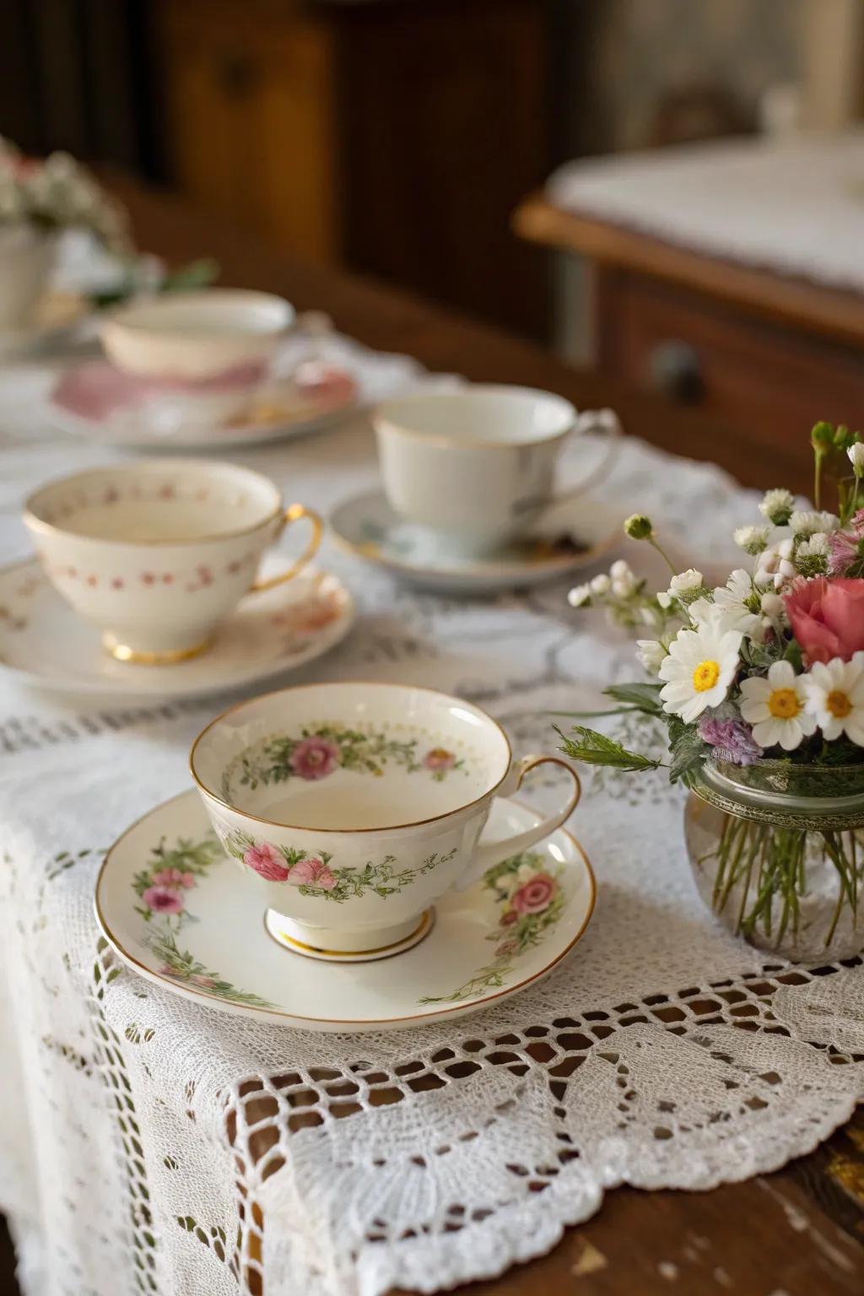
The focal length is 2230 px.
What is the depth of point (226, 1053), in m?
0.628
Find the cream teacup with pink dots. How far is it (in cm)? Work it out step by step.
Location: (161, 550)
Endpoints: (41, 560), (319, 534)
Apparent size = sqrt((319 - 41)^2 + (560 - 534)^2) = 279 px
Real size: about 10.4 cm
Distance from the camera = focal length * real size / apparent size = 2230 * 10.4 / 279 = 83.1 cm
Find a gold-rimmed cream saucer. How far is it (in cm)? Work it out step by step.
Location: (290, 988)
Endpoints: (99, 921), (578, 937)
Apparent size = sqrt((578 - 99)^2 + (937 - 921)^2) = 479 px
Real size: about 14.3 cm
Distance from the camera = focal length * real size / apparent size = 2230 * 14.3 / 479 = 66.6 cm
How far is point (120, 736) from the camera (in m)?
0.800
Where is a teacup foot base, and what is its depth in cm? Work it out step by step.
Location: (331, 955)
Endpoints: (268, 933), (423, 938)
Apparent size = sqrt((423 - 268)^2 + (938 - 933)^2) = 155 px
Real size: about 4.6 cm
Distance from the camera = focal length * real size / apparent size = 2230 * 4.6 / 155 = 66.2 cm
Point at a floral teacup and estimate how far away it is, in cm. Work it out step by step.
Location: (358, 807)
Endpoints: (206, 804), (571, 807)
Apparent size = sqrt((571 - 206)^2 + (807 - 804)^2) = 365 px
Real size: about 11.1 cm
Distance from the camera = focal length * real size / apparent size = 2230 * 11.1 / 365 = 67.8 cm
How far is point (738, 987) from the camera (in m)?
0.658
